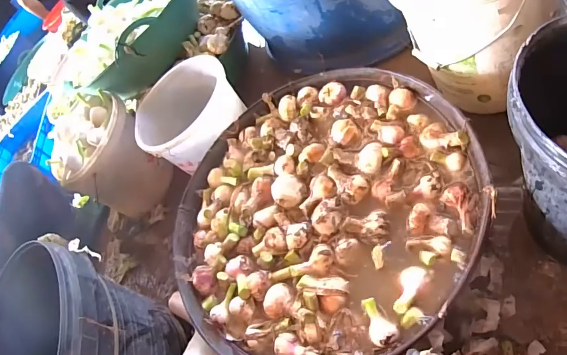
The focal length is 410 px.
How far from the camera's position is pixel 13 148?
5.559ft

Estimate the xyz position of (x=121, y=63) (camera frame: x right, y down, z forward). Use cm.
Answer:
(-45.3, -29.5, 103.4)

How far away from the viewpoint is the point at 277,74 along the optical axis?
4.203ft

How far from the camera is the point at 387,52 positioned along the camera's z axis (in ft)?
3.28

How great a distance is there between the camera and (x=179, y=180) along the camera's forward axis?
48.04 inches

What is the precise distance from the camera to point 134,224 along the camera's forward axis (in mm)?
1248

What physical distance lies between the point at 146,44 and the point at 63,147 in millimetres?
349

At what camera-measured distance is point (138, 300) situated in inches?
32.85

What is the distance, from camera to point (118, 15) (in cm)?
116.7

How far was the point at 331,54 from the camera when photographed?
40.90 inches

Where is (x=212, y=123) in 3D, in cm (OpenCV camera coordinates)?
(-16.5, -12.0, 92.4)

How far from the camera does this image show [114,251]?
1223 mm

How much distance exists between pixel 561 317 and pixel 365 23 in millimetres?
765

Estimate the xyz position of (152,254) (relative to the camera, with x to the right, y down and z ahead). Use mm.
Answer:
(-388, 215, 1140)

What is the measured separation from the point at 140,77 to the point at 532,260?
1092mm
